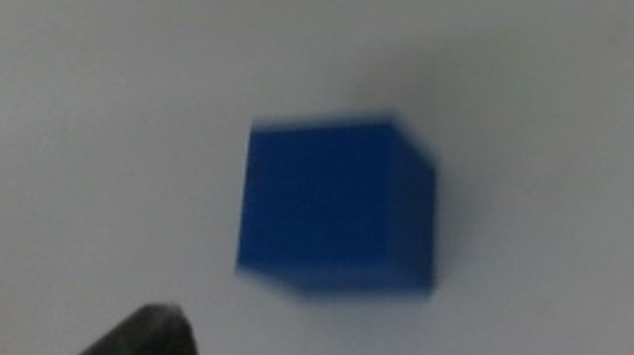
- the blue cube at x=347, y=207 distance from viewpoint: 33.8 centimetres
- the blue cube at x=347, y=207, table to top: 4.8 centimetres
